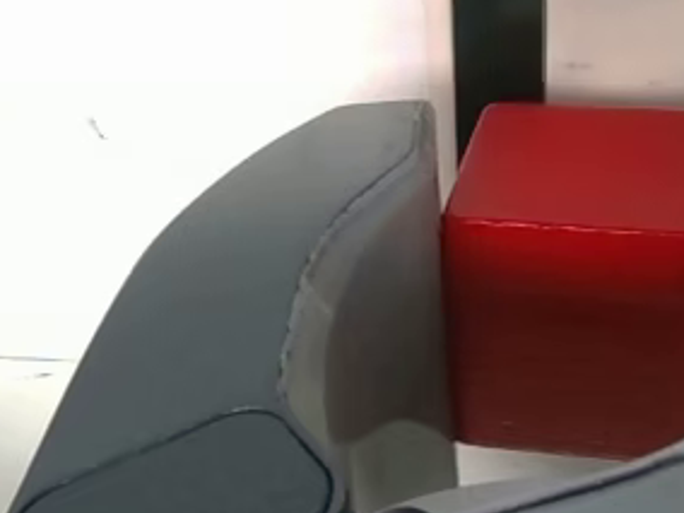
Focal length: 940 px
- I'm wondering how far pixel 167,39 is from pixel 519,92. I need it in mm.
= 72
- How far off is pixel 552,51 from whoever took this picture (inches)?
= 7.0
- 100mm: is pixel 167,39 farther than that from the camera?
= Yep.
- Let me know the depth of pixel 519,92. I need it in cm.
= 18.2
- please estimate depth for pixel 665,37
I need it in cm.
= 17.1
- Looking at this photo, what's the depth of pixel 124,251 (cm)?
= 21.9
